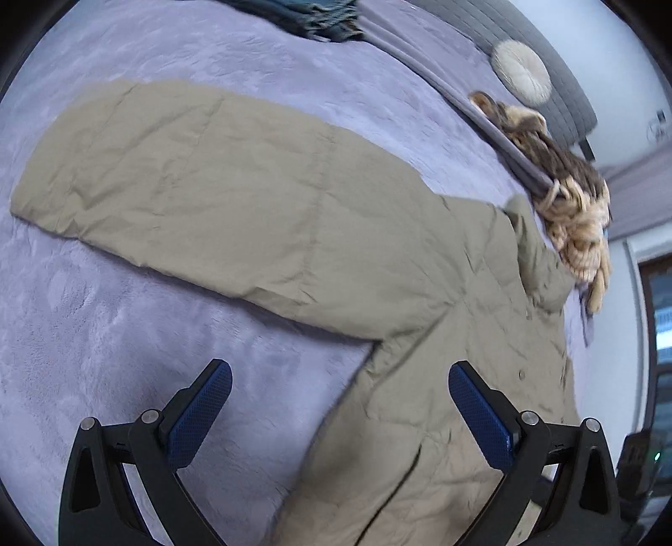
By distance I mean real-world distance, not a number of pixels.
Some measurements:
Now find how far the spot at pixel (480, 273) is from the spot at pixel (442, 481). About 207 mm
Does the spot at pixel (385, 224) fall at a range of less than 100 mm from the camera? No
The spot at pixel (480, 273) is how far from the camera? About 238 mm
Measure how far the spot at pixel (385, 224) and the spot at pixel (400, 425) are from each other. About 145 mm
